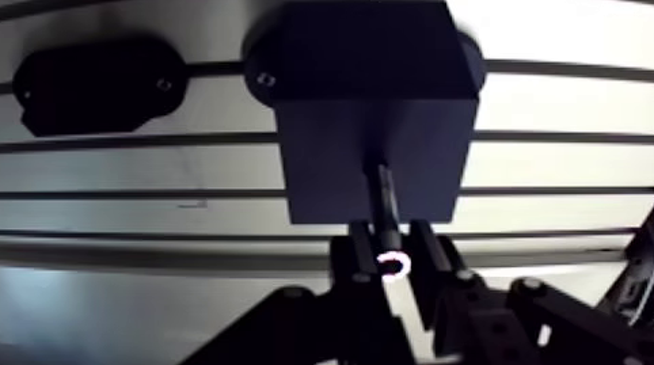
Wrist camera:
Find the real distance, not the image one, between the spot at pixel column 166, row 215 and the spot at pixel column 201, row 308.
It's about 12.1 cm.
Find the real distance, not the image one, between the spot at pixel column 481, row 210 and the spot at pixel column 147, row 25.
It's about 23.9 cm.
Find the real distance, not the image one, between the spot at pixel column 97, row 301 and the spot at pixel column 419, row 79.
It's about 38.0 cm.
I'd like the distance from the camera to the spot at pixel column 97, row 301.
Its depth is about 43.8 cm.
